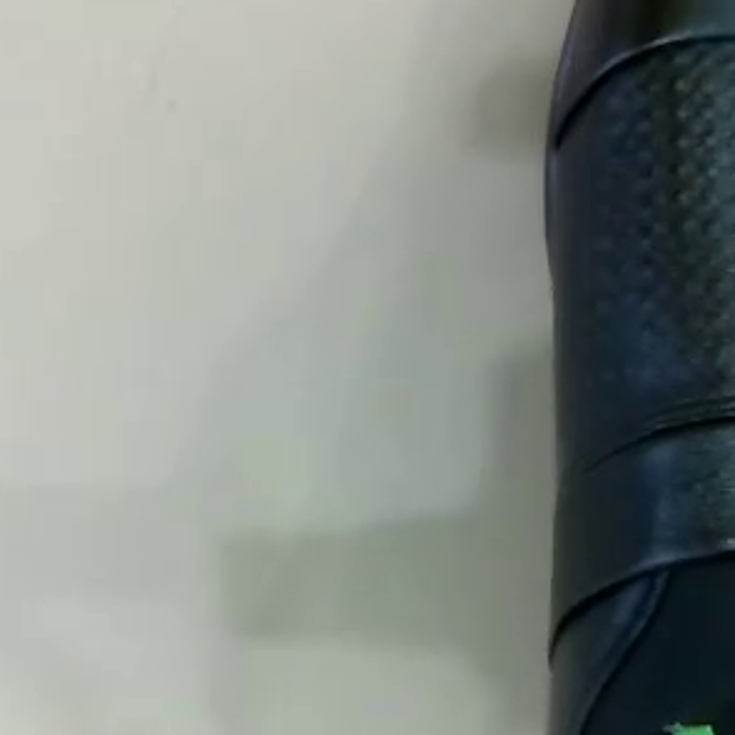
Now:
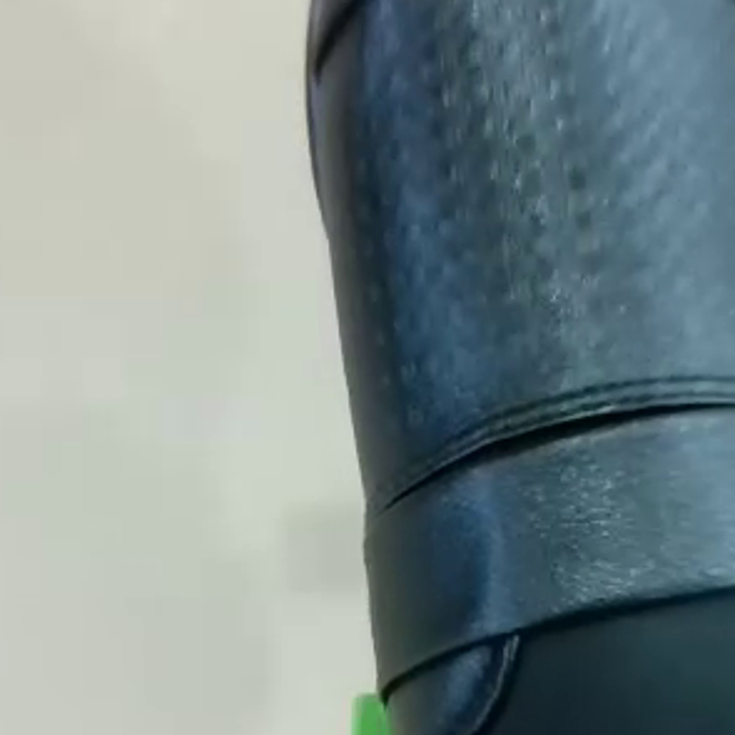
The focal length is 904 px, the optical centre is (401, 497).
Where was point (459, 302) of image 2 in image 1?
moved
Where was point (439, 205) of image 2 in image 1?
moved
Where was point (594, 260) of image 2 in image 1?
moved
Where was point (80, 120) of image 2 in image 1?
out of view
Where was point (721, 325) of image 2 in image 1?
moved
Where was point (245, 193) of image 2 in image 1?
[84, 452]
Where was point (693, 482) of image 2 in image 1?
moved
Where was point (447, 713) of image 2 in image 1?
on the gripper
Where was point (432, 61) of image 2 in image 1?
moved
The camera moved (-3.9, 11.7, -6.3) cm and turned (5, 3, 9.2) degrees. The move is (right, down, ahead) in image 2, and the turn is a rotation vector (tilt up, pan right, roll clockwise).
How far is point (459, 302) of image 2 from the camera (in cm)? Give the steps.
Same point in image 1: it moved, so can't triangulate
Depth ~ 9.6 cm
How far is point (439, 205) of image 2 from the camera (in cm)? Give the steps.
Same point in image 1: it moved, so can't triangulate
Depth ~ 9.7 cm
